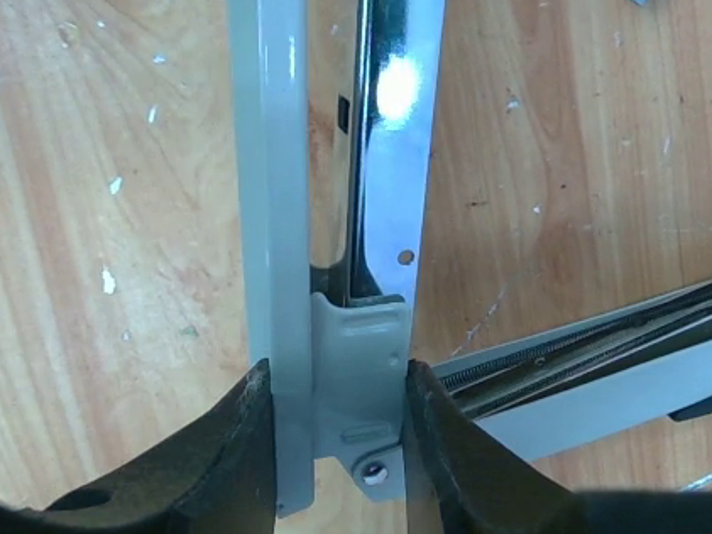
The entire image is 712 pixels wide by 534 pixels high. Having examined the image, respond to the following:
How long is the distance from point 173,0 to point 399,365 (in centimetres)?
11.0

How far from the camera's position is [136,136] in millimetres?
175

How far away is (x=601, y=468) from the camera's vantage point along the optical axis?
0.200m

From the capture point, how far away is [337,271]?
0.405 feet

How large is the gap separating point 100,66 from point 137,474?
12.3 cm

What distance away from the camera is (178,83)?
173mm

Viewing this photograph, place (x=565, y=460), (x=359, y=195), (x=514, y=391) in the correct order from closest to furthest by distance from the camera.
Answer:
(x=359, y=195)
(x=514, y=391)
(x=565, y=460)

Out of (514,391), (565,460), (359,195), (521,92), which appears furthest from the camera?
(565,460)

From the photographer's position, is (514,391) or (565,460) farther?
(565,460)

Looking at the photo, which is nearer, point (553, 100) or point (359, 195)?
point (359, 195)

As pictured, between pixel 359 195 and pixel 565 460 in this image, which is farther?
pixel 565 460

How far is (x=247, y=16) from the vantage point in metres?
0.095

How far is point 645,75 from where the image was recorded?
7.07 inches

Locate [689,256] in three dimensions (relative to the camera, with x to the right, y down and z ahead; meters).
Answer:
(0.097, -0.003, 0.189)

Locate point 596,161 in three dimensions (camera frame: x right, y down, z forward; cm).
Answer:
(6.7, -2.9, 18.3)

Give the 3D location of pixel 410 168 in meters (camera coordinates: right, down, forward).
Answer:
(0.010, -0.017, 0.116)

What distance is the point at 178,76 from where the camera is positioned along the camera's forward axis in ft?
0.567

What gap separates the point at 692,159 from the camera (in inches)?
7.26

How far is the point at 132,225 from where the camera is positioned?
0.179 meters

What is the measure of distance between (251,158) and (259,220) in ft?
0.034

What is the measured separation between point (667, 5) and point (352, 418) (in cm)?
13.9

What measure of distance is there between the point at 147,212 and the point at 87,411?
0.197 feet

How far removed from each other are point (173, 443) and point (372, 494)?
60mm
